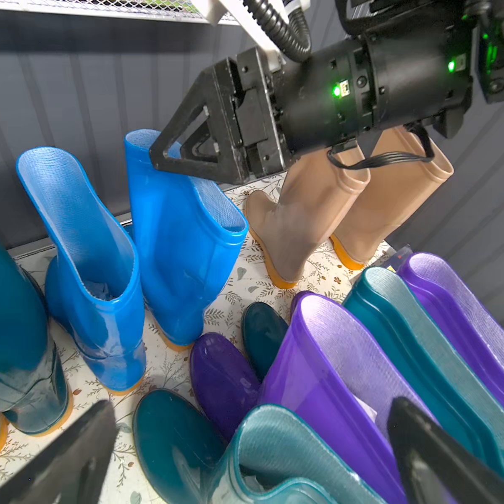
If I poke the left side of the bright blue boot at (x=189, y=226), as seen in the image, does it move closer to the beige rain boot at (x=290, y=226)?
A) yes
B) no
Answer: A)
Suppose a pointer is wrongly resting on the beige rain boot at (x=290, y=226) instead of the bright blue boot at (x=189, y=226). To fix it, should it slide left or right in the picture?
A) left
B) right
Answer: A)
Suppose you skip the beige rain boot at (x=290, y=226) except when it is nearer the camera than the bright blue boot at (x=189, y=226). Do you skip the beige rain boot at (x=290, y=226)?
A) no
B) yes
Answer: B)
